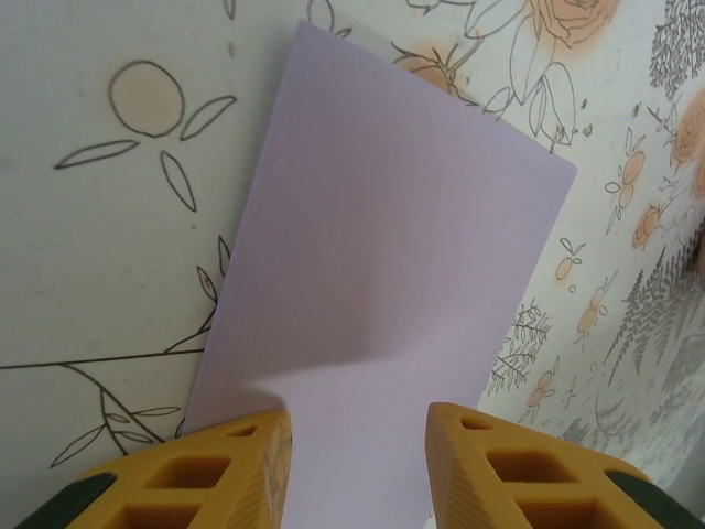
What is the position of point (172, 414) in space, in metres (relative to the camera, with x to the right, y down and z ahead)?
(-0.031, 0.027, 0.076)

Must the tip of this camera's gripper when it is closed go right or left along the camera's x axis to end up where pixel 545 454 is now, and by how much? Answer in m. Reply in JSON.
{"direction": "right", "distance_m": 0.030}

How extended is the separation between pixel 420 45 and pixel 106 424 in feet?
0.275

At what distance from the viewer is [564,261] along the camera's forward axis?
142mm

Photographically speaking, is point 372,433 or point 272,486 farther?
point 372,433

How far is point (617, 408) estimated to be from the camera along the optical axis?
0.253 m

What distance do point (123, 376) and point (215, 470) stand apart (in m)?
0.022

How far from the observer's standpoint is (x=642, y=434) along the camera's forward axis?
32.6 cm

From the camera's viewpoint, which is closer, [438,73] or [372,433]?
[438,73]

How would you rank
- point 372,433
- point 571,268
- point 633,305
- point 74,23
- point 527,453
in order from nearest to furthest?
point 74,23
point 527,453
point 372,433
point 571,268
point 633,305

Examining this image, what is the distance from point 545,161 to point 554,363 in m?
0.092

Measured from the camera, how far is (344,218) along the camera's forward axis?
0.265ft

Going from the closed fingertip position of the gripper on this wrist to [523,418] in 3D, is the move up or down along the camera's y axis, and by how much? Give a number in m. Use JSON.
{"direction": "down", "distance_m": 0.027}

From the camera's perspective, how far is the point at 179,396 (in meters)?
0.076

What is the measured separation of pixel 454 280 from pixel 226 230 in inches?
2.39

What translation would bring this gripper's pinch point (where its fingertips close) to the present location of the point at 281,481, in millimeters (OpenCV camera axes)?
(-15, 9, -6)

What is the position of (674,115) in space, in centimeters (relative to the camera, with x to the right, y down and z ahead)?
(11.4, -5.2, 14.9)

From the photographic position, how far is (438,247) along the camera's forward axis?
10.0 centimetres

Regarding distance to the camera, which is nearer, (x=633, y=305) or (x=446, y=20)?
(x=446, y=20)

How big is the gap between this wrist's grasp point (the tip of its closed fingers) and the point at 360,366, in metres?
0.013

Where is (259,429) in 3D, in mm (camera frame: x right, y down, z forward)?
(-16, 30, 79)

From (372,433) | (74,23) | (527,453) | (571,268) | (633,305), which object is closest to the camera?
(74,23)

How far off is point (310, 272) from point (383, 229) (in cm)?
1.8

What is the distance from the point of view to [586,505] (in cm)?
5.7

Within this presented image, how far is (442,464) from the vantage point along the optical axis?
79mm

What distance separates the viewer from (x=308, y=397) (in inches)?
3.69
